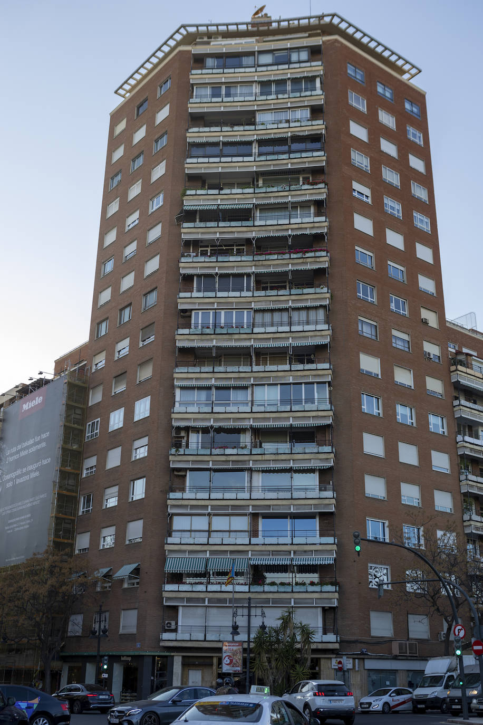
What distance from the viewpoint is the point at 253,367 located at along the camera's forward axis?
48.4 meters

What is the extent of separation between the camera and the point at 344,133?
181 feet

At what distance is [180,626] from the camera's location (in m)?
42.9

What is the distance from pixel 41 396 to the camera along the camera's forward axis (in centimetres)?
5791

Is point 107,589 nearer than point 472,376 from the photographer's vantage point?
Yes

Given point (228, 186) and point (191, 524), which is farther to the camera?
point (228, 186)

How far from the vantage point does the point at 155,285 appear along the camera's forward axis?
53.0 m

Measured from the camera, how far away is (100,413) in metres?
54.7

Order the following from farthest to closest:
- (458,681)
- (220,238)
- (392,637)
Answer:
(220,238), (392,637), (458,681)

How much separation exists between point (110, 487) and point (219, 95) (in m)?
30.4

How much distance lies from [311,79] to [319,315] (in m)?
19.7

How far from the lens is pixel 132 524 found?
156ft

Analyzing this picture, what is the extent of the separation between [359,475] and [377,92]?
3125cm

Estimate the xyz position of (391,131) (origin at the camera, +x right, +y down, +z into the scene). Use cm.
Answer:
(1166, -1796, 5897)

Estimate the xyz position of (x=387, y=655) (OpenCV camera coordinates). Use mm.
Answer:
(8181, 16378, 42438)

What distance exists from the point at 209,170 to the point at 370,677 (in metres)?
34.9

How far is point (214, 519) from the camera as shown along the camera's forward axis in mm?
45312

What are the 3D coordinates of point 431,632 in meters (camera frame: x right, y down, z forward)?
(11.43, 16.21, 45.62)

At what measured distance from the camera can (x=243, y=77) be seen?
188 ft

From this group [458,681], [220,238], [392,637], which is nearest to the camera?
[458,681]

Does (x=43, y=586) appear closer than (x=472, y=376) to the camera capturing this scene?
Yes

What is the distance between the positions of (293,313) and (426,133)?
22722 millimetres

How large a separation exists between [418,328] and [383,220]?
27.1 feet
